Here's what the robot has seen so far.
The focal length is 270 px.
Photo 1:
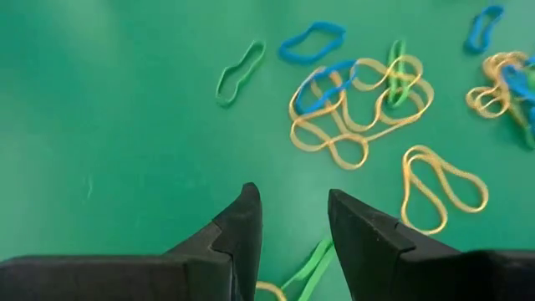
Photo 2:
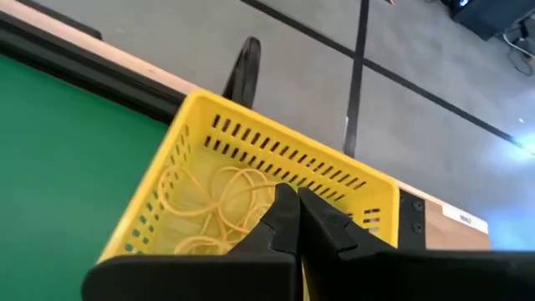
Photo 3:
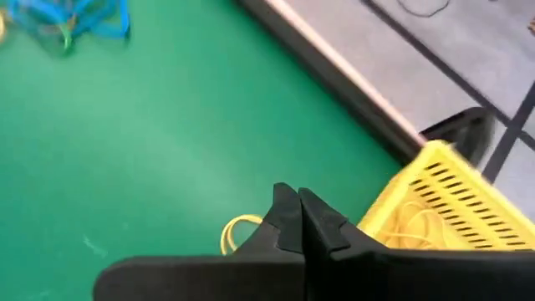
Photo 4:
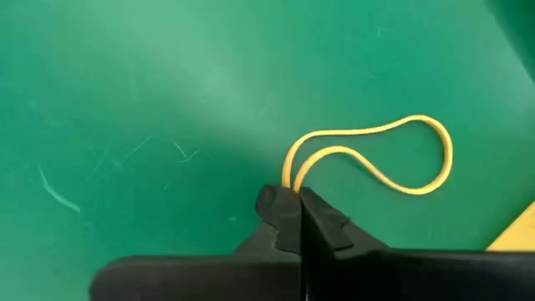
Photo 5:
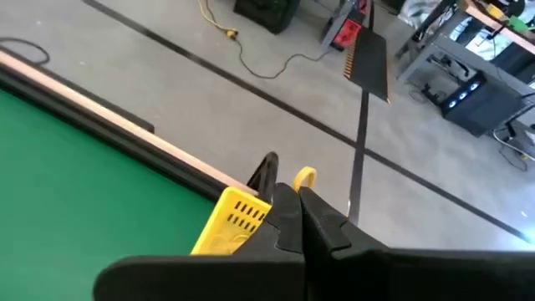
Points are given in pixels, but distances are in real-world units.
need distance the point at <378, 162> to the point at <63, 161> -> 1889 mm
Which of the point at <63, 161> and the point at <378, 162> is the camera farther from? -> The point at <378, 162>
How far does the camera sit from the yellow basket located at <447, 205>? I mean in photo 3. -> 225 mm
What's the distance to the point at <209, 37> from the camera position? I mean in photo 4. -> 101 mm
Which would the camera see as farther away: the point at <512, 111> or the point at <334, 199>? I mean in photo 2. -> The point at <512, 111>
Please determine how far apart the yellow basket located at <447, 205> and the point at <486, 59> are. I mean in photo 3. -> 1905 mm
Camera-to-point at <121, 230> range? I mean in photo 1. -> 208 mm
